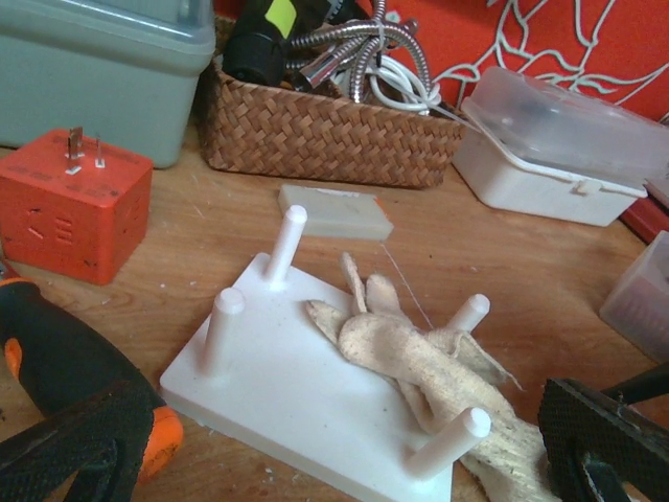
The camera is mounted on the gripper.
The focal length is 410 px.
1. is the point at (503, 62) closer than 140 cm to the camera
Yes
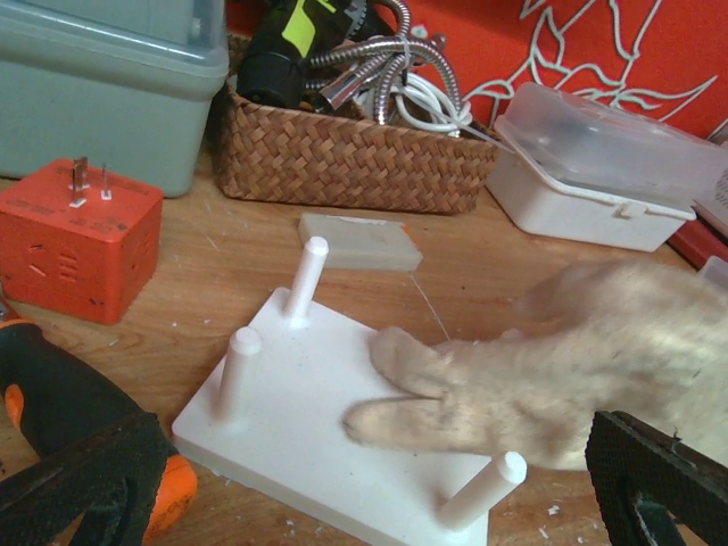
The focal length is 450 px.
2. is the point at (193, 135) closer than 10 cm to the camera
No
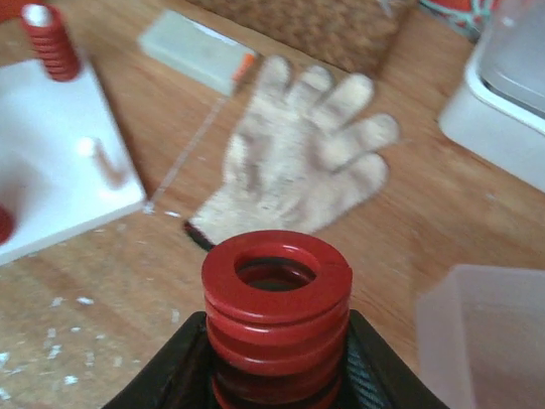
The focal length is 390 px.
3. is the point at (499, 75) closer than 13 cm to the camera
No
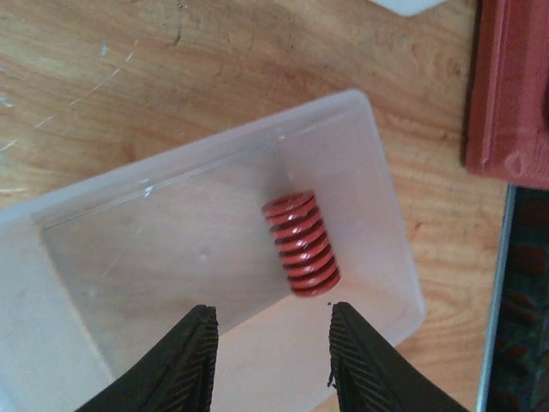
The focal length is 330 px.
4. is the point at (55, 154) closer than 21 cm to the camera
Yes
